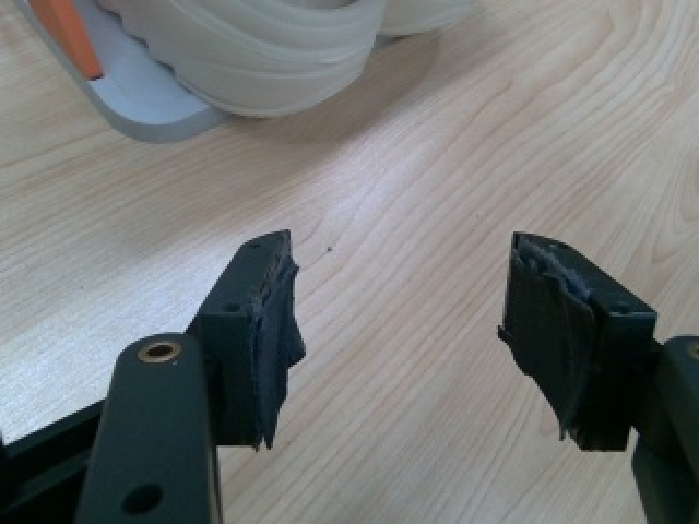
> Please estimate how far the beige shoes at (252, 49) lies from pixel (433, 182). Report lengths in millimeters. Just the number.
106
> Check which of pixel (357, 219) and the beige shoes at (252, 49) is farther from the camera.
pixel (357, 219)
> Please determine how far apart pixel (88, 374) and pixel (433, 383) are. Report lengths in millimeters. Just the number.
125
